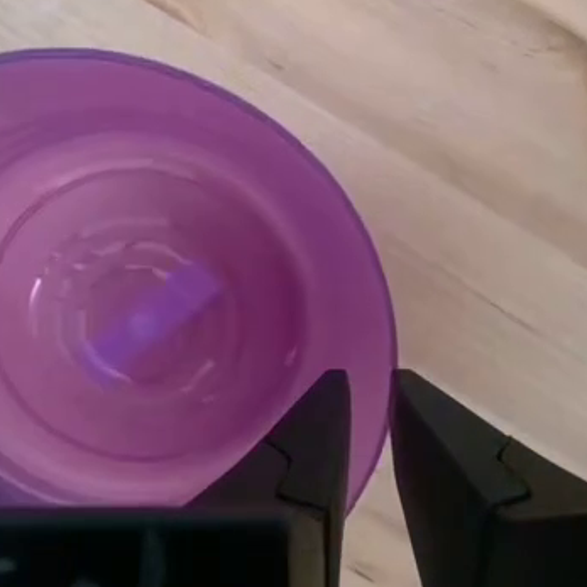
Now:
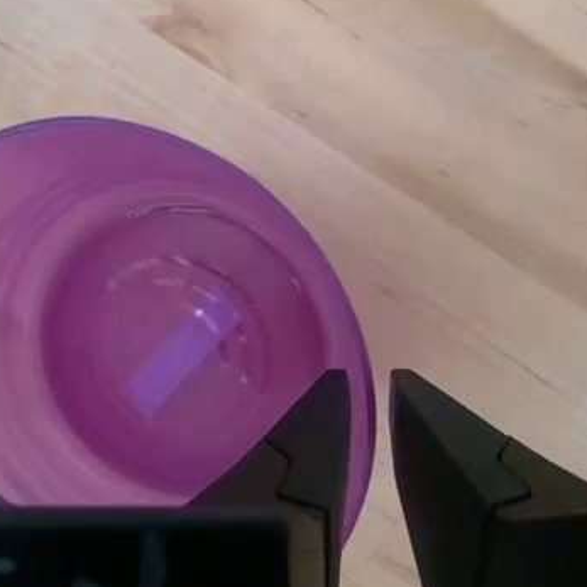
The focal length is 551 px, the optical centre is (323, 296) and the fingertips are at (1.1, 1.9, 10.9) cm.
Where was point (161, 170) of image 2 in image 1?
[139, 114]
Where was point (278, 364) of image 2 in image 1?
[252, 319]
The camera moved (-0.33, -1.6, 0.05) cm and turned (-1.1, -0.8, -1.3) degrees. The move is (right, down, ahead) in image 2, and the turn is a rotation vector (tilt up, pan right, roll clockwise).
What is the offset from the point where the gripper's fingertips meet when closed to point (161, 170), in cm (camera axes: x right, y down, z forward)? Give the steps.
Same point in image 1: (139, 114)
Lens distortion: small
Corrected for the turn = (139, 114) rotated by (1.1, 0.8, 1.3) degrees = (151, 99)
Parallax in y = 99 - 170 = -71 px
Pixels from centre = 99 - 296 = -197 px
Depth = (focal length * move down - pixels from centre * move ahead) / parallax = (551 * (-1.6) - (-197) * 0.05) / (-71) = (-881.6 - (-9.85)) / (-71) = -871.75 / (-71) = 12.3 cm
Right of the camera = (x - centre x) * depth / focal length = (161 - 323) * 12.3 / 551 = -3.6 cm
Down from the camera = (y - centre y) * depth / focal length = (170 - 296) * 12.3 / 551 = -2.8 cm
From the fingertips = (right, down, depth) - fingertips = (-3.6, -2.8, 12.3) - (1.1, 1.9, 10.9) = (-4.7, -4.7, 1.4) cm
Between the fingers? no
